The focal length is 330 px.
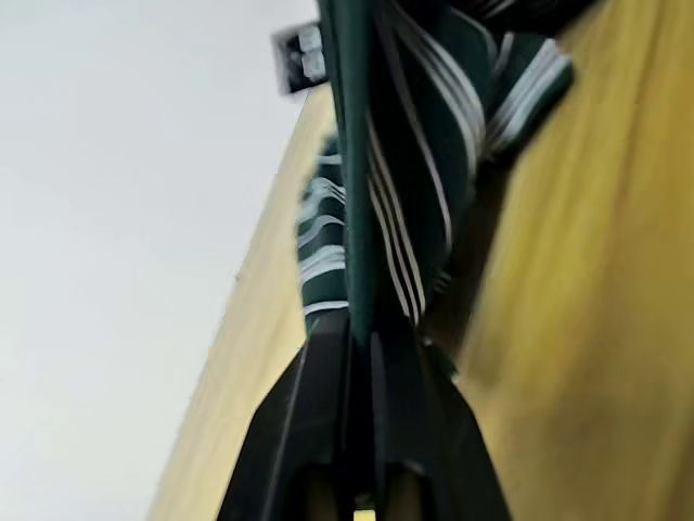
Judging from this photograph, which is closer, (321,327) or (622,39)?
(321,327)

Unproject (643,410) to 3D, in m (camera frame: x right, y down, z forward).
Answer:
(0.075, 0.033, 0.084)

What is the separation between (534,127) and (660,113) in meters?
0.047

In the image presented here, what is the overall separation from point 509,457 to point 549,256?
0.233ft

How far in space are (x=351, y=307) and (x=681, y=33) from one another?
0.153 meters

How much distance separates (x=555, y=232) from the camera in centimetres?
12.3

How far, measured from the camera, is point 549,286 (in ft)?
0.385

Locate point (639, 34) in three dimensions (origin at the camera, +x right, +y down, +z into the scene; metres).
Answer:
(0.110, -0.095, 0.122)

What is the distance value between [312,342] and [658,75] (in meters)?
0.149

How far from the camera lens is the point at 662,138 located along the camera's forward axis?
0.346ft

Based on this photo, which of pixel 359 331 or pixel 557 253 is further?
pixel 557 253

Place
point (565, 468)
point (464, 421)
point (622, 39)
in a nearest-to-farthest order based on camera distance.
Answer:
1. point (464, 421)
2. point (565, 468)
3. point (622, 39)

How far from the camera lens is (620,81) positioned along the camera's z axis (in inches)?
4.83

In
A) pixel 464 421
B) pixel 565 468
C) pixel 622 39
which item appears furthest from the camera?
pixel 622 39

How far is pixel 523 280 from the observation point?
0.413 feet

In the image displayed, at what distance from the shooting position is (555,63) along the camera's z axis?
0.439 ft

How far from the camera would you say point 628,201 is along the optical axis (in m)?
0.107

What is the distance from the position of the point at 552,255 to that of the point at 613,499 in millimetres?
76

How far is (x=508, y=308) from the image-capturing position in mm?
127

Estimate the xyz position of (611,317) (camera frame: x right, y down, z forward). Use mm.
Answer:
(77, 10, 98)

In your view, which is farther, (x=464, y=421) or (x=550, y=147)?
(x=550, y=147)

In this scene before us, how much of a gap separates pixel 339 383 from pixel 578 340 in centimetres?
8.3

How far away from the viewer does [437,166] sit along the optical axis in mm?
101
